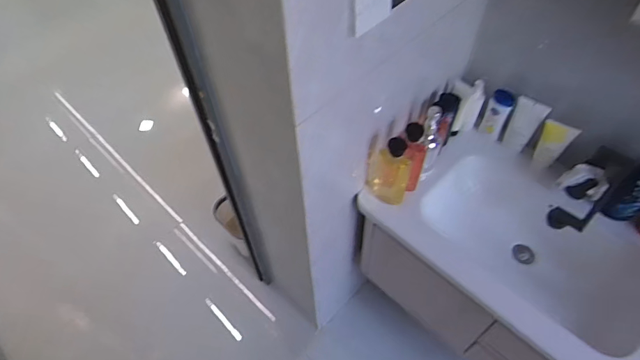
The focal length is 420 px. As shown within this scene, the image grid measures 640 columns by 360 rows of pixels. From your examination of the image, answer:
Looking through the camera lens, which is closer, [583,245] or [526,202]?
[583,245]

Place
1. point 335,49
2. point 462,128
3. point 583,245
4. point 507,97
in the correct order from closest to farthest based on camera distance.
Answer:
point 335,49
point 583,245
point 507,97
point 462,128

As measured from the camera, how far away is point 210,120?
3.283 ft

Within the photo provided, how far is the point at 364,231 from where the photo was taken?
1.374 m

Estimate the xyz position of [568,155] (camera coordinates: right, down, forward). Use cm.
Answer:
(65.1, -6.3, 109.7)

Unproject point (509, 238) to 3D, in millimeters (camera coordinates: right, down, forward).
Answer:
(581, 179, 1286)

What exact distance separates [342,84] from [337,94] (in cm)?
2.1

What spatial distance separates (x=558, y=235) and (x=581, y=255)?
0.078 metres

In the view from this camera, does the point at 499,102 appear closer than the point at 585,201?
No

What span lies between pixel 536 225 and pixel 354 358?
3.423 ft

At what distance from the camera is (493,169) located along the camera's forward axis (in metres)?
1.314

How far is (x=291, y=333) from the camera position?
201.1 centimetres

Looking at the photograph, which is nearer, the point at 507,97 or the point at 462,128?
the point at 507,97

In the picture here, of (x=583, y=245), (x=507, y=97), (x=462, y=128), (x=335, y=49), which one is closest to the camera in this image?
(x=335, y=49)

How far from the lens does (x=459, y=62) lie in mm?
1151

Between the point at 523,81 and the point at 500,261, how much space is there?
1.879 feet

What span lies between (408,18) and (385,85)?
0.504 ft

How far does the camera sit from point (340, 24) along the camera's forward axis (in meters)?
0.638

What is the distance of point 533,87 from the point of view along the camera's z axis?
3.638 ft

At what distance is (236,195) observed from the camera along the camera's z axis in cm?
126.7

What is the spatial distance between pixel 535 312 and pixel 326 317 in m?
0.921

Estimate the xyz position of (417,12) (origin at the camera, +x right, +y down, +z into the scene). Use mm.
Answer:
(187, -319, 800)

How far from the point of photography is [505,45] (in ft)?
3.742
